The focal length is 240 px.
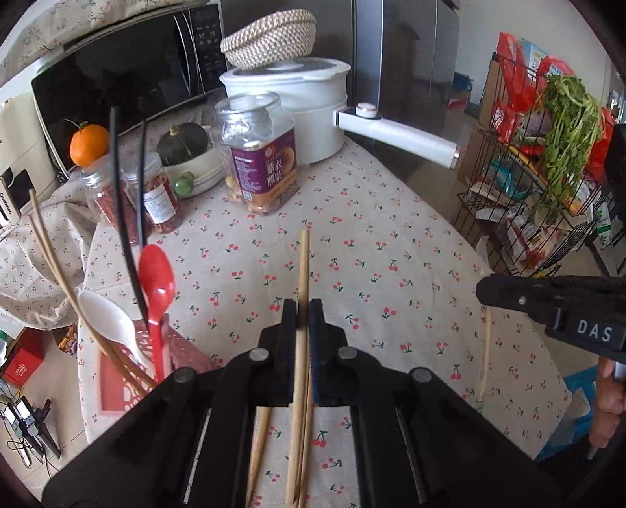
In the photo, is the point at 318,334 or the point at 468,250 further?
the point at 468,250

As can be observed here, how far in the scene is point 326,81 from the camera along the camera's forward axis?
29.6cm

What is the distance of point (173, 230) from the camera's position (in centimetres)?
33.4

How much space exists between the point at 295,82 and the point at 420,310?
0.34 metres

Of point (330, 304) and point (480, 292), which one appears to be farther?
point (330, 304)

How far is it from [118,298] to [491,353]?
1.587 ft

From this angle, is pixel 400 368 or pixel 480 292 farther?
pixel 400 368

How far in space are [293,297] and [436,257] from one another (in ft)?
0.64

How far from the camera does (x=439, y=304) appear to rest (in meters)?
0.26

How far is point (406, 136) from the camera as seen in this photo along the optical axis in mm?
314

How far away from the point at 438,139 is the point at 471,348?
28.9 centimetres

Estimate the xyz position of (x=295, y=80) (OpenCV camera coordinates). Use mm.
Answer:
(-22, -246, 278)

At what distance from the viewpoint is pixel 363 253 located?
30.7 cm

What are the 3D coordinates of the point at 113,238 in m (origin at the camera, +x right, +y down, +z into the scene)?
(-0.353, -0.024, 0.323)

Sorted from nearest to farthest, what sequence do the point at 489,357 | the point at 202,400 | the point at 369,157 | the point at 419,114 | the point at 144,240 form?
the point at 202,400, the point at 144,240, the point at 489,357, the point at 369,157, the point at 419,114

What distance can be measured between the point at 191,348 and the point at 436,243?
12.78 inches

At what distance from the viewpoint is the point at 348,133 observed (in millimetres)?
529

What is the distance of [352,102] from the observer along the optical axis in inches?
19.66

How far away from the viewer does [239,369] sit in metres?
0.07

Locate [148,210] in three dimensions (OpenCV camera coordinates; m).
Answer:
(-0.237, -0.062, 0.288)

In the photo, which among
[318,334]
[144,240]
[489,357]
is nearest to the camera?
[318,334]

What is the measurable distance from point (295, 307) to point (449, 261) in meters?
0.26

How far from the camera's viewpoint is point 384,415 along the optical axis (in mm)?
52
